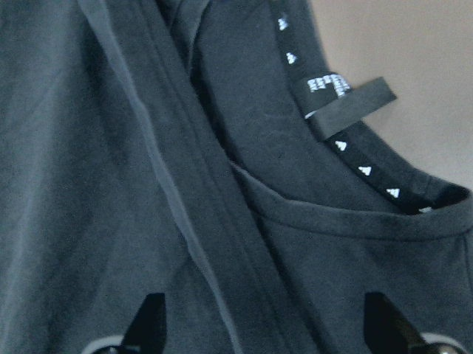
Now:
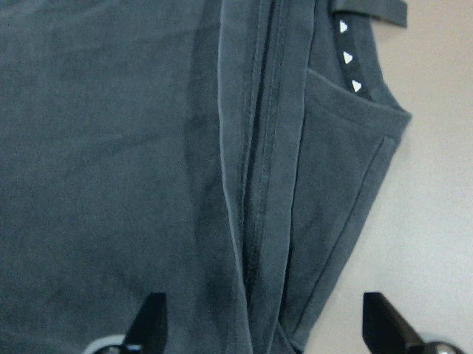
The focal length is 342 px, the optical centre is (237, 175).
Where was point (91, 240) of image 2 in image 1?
out of view
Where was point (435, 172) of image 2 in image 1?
out of view
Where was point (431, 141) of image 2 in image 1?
out of view
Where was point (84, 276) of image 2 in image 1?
out of view
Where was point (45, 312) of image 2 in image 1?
out of view
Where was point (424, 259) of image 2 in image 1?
out of view
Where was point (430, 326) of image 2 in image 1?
out of view
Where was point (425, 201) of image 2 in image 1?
out of view
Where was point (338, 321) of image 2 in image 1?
out of view
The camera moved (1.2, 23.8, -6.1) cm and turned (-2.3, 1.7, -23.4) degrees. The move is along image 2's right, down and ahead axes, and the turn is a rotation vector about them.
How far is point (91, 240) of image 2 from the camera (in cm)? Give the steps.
Match in image 1: out of view, so can't triangulate
Estimated depth ≈ 22.5 cm
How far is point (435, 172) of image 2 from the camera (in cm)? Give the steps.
Match in image 1: out of view, so can't triangulate
Estimated depth ≈ 21.0 cm
